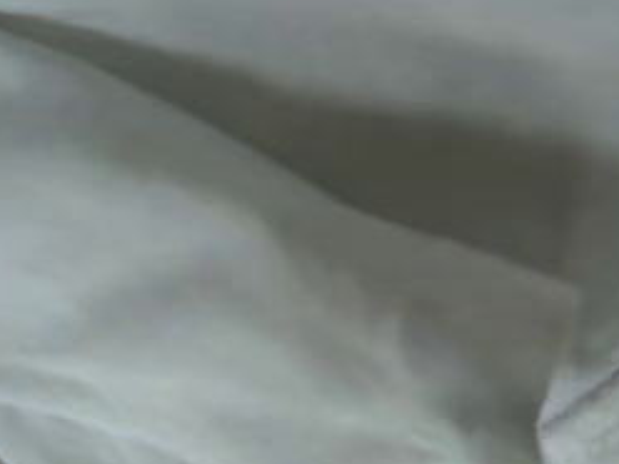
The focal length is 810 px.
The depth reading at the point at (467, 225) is 11.1 centimetres.
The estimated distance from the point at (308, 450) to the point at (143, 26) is 6.9 centimetres.
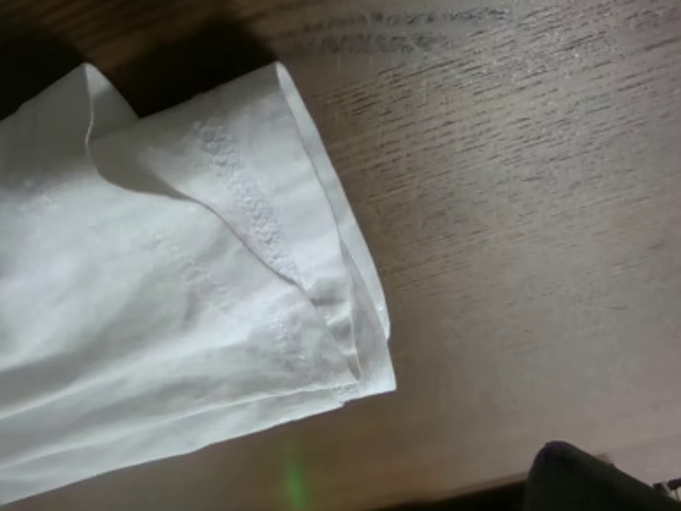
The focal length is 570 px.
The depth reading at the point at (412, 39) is 12.8 centimetres.
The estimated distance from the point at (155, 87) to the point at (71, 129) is 2.1 centimetres.
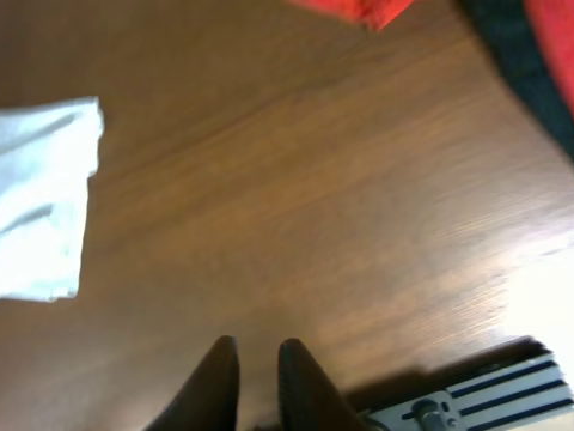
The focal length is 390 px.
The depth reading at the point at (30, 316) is 46.1 centimetres.
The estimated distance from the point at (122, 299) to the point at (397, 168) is 34.1 centimetres.
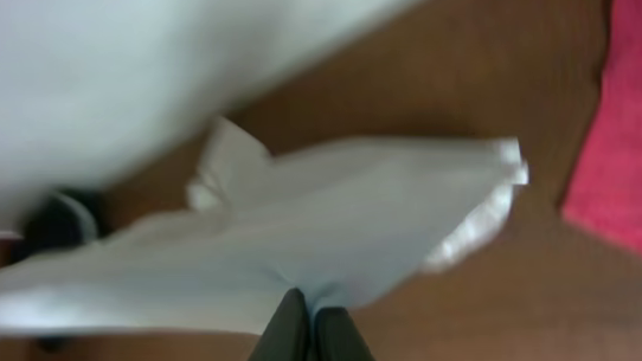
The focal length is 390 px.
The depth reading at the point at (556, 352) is 37.8 centimetres.
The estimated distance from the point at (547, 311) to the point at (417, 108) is 25.8 centimetres.
